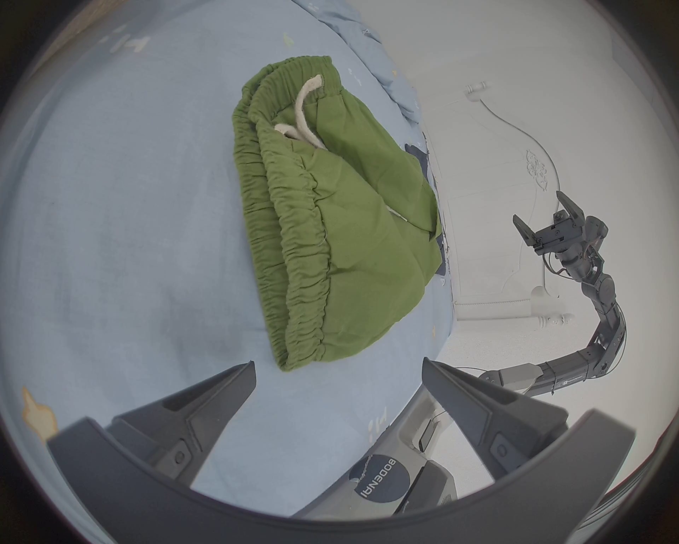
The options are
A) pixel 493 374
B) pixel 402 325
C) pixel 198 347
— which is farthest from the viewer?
pixel 493 374

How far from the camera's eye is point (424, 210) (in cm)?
37.7

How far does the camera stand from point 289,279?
0.309 feet

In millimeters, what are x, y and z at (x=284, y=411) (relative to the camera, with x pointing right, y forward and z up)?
(-39, 109, -99)

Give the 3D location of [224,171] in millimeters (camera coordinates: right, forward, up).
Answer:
(-74, 97, 65)

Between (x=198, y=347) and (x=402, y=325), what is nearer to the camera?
(x=198, y=347)

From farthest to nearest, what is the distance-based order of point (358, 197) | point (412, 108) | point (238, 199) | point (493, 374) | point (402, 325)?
1. point (412, 108)
2. point (493, 374)
3. point (402, 325)
4. point (358, 197)
5. point (238, 199)

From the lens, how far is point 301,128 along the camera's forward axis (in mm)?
103

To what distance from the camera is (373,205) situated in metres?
0.13

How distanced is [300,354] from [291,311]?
3.3cm

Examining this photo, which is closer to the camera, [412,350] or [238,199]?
[238,199]

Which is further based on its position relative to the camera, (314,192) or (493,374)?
(493,374)

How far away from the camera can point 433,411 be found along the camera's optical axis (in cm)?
32.9

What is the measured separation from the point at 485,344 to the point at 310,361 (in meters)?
0.76

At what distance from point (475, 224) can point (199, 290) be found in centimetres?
101.3

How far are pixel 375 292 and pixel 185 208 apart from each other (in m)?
0.14

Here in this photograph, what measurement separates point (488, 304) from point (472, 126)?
0.97m

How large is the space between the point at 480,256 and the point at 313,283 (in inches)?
36.47

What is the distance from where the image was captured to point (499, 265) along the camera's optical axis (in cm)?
67.1

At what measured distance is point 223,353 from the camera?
8.8 centimetres

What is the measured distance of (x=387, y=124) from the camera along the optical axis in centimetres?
38.5

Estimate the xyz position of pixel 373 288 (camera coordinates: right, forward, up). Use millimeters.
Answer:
(26, 136, -12)

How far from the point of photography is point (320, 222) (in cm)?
10.2
